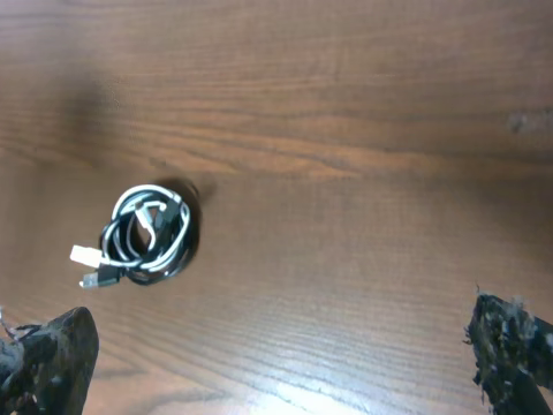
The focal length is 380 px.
ok so the spot at pixel x=33, y=212 and the spot at pixel x=369, y=378, which one is further away from the camera in this shot
spot at pixel x=33, y=212
Please tell me the depth of the spot at pixel x=391, y=250 as seen from the camera. Report lengths in millimeters.
267
closer to camera: the spot at pixel x=497, y=359 or the spot at pixel x=416, y=355?
spot at pixel x=497, y=359
So which is further, the spot at pixel x=30, y=31 or the spot at pixel x=371, y=40?
spot at pixel x=30, y=31
Between the spot at pixel x=371, y=40 and the spot at pixel x=416, y=355, how far is it? Report lengths in millimeters.
244
distance from the spot at pixel x=391, y=250 to the spot at pixel x=30, y=31? Report lengths in millimeters.
543
Length of the straight line joining the spot at pixel x=369, y=378 and the spot at pixel x=33, y=212? Report lengths in millimeters.
385
